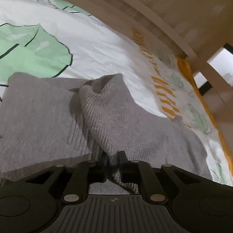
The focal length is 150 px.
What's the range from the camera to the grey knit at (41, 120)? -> ~0.133 m
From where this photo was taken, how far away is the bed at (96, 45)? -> ~0.381 m
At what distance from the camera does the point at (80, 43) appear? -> ~0.338 m
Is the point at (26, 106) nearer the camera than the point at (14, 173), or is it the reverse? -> the point at (14, 173)
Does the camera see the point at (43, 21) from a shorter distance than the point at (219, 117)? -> yes
